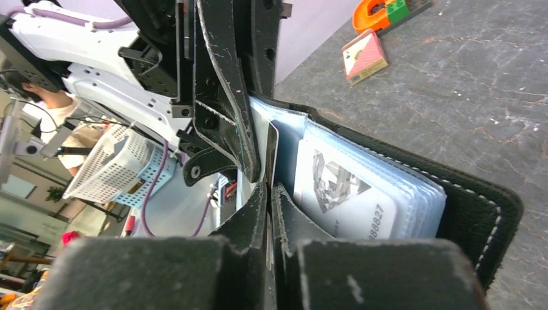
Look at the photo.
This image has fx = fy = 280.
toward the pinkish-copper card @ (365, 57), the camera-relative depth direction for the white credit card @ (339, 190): farther
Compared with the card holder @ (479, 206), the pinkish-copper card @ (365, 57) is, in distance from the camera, farther.
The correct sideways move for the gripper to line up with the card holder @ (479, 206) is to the right.
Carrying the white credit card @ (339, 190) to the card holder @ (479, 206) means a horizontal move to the right in the frame.
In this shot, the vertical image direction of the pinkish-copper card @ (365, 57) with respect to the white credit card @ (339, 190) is up.
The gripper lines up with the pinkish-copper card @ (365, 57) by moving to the right.
